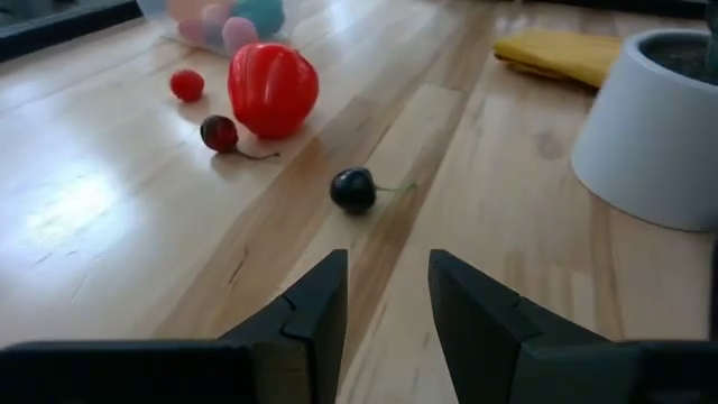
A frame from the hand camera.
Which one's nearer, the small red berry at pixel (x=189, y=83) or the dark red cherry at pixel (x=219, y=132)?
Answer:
The dark red cherry
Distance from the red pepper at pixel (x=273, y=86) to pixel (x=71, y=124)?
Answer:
15.9 cm
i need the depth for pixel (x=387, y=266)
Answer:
17.3 cm
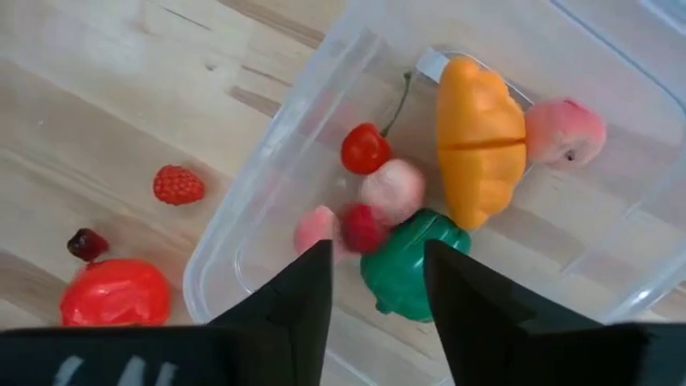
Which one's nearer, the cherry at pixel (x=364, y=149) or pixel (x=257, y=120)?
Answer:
The cherry at pixel (x=364, y=149)
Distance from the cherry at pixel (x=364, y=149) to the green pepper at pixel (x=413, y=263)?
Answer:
5.7 cm
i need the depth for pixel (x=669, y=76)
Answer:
16.0 cm
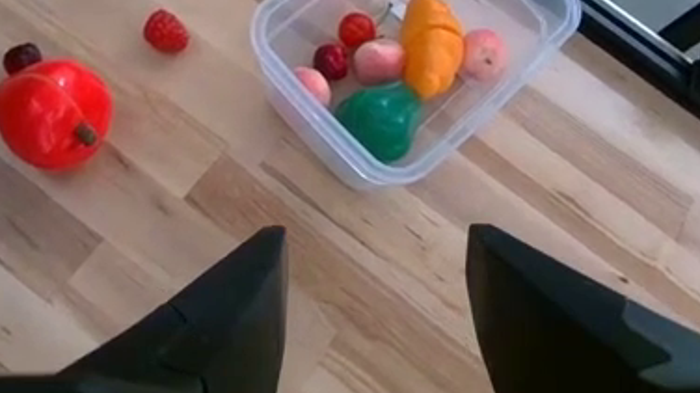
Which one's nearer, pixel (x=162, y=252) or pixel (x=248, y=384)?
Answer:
Pixel (x=248, y=384)
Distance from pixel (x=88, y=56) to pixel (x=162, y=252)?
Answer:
13.1 cm
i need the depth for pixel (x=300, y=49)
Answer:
39.4 cm
